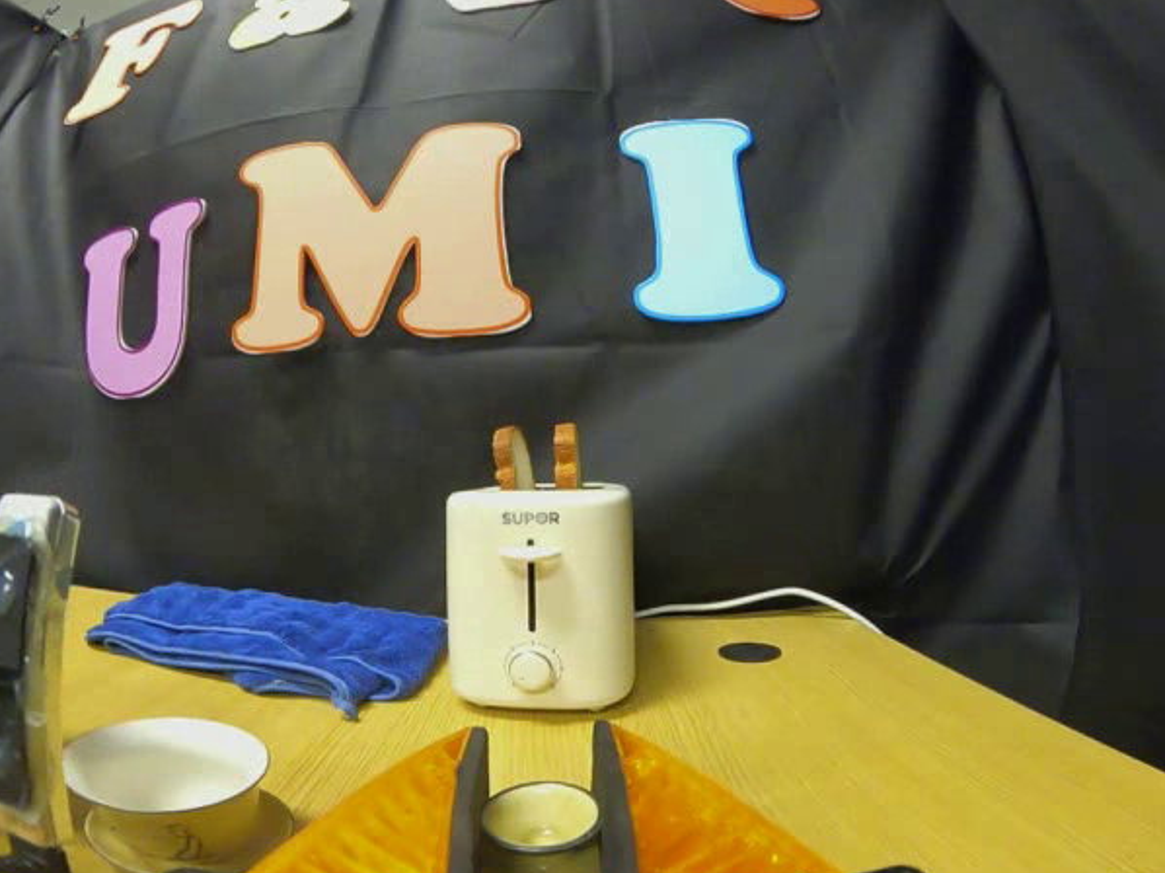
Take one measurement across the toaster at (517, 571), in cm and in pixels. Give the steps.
Actual size ≈ 13.3 cm
Edge pixels: (444, 574), (633, 567)
Size in the image = √((633 - 444)² + (574 - 567)²) = 189 px
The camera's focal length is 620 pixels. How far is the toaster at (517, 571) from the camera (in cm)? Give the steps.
Distance from the camera = focal length · actual size / size in the image = 620 · 13.3 / 189 = 43.6 cm
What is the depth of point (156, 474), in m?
0.812
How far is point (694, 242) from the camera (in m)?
0.689
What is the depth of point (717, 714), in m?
0.396
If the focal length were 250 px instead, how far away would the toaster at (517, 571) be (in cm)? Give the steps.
Distance from the camera = focal length · actual size / size in the image = 250 · 13.3 / 189 = 17.6 cm
